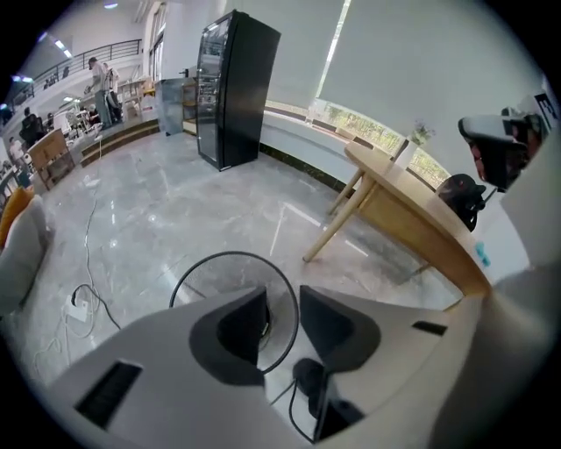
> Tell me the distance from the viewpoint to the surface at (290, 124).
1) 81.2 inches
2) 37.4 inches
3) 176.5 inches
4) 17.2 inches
2)
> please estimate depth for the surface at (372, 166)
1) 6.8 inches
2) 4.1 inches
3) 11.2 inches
3)
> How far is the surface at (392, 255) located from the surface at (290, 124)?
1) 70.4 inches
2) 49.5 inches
2)
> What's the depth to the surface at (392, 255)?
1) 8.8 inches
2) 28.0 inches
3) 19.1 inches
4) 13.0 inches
2)
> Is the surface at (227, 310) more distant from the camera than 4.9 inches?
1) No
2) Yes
1)
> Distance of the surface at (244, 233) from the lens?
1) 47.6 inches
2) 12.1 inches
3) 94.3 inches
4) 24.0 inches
4)
